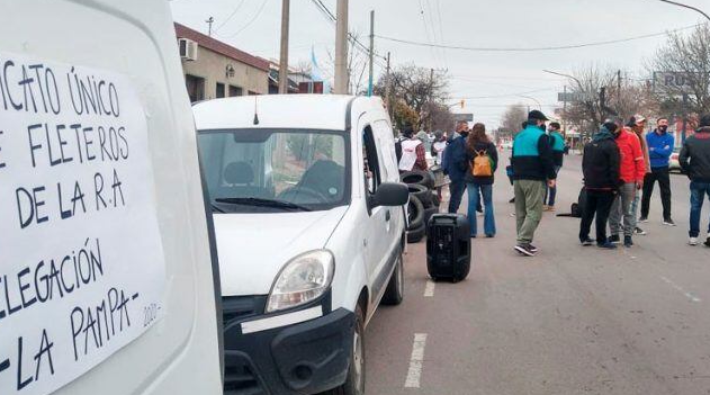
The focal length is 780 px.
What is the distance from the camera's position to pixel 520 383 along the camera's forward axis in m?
5.38

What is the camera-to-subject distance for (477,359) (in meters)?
5.94

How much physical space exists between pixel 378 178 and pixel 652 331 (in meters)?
2.72

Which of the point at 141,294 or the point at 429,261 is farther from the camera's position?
the point at 429,261

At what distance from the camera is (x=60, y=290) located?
1398mm

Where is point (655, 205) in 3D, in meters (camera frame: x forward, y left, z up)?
(18.09, -7.02, -0.18)

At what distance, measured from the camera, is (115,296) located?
161 centimetres

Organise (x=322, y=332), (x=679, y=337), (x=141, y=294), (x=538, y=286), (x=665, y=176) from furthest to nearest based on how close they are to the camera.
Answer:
1. (x=665, y=176)
2. (x=538, y=286)
3. (x=679, y=337)
4. (x=322, y=332)
5. (x=141, y=294)

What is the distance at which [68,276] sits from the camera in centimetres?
143

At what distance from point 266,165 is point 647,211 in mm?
10558

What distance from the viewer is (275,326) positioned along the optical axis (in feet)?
13.7

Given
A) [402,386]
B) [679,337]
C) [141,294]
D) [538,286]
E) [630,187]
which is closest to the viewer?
[141,294]

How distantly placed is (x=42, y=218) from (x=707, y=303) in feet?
25.1

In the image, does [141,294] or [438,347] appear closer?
[141,294]

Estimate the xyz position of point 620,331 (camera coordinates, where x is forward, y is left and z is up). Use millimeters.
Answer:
(6706, -2303, -1161)

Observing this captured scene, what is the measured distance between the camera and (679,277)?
9070 millimetres

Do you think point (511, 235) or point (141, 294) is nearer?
point (141, 294)

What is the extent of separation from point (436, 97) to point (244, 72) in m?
46.4

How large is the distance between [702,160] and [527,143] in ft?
9.76

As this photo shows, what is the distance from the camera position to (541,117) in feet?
34.8

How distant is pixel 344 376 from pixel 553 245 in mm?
7770

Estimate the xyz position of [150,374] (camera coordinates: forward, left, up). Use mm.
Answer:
(1768, 466, -402)

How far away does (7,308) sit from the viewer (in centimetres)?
124
